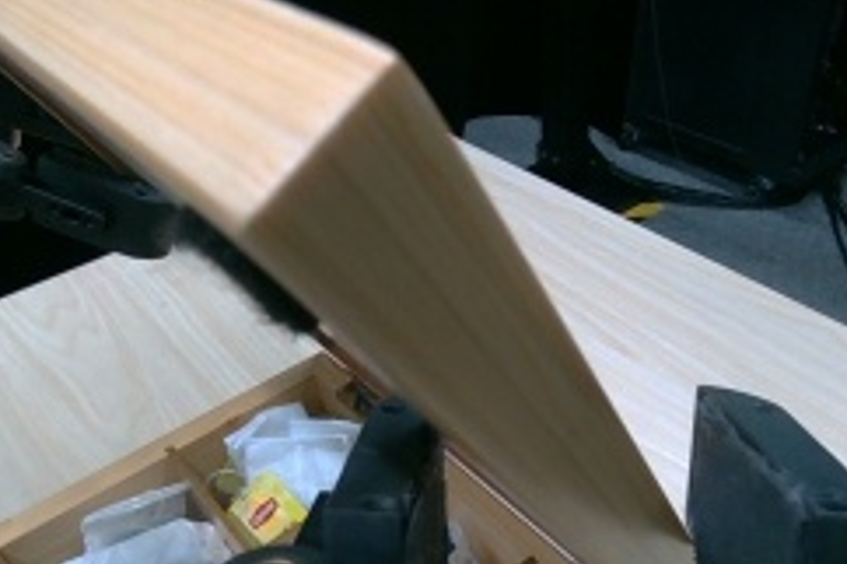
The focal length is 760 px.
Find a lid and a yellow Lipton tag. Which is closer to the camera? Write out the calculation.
Lid: at (260, 106), depth ≈ 4.3 cm
Yellow Lipton tag: at (271, 509), depth ≈ 29.8 cm
Comparison: 4.3 < 29.8
Closer to the camera: lid
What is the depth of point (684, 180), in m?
1.85
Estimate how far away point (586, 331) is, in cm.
47.1
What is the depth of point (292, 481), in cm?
30.5
